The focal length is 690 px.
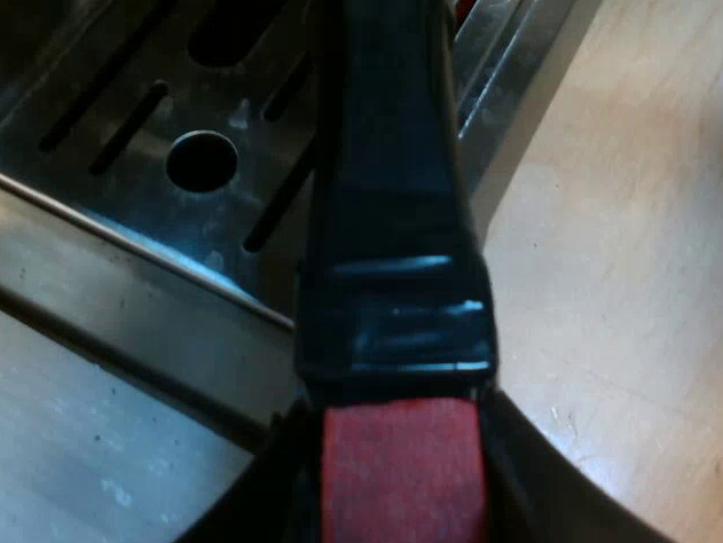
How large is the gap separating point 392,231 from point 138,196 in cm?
10.9

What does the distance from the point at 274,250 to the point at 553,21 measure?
115mm

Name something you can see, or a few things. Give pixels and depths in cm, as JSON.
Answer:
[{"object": "pale wooden tabletop", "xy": [613, 283], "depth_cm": 23.8}, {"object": "slotted tray", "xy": [165, 123], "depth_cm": 19.6}]

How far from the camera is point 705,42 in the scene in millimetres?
282

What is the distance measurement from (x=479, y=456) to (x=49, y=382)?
12.2 centimetres

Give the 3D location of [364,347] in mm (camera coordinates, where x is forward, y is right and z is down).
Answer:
(89, 0, 10)

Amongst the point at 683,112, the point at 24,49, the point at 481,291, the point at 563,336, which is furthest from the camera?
the point at 683,112

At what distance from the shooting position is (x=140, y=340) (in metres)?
0.17

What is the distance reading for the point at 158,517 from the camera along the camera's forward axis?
15.8 centimetres

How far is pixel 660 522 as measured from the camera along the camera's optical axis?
0.21 m

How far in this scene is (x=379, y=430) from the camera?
0.288 ft

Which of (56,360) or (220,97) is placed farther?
(220,97)

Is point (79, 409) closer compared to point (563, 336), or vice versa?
point (79, 409)

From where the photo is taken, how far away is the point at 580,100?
27.0cm

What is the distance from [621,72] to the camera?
0.28 meters

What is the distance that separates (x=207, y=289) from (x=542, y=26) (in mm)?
129

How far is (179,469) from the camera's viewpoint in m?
0.16

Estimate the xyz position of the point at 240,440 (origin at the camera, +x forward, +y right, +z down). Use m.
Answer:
(0.166, -0.029, 0.041)
